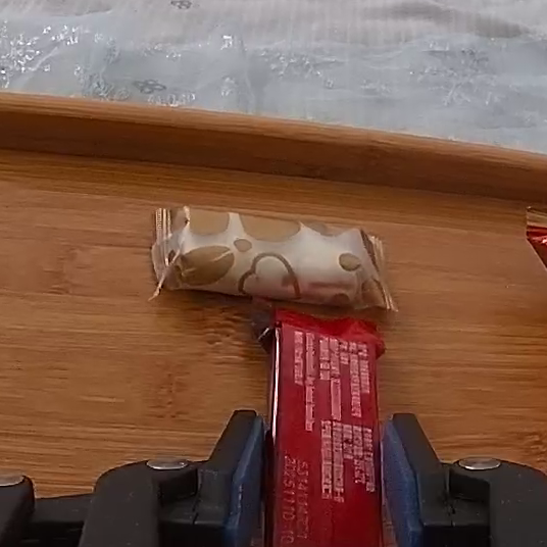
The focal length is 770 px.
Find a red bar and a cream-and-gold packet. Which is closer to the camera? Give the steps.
Red bar: pixel (328, 450), depth ≈ 16.1 cm
Cream-and-gold packet: pixel (268, 264), depth ≈ 20.5 cm
Comparison: 16.1 < 20.5
Closer to the camera: red bar
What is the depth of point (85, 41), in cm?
30.9
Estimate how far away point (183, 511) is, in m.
0.10
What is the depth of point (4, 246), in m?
0.20
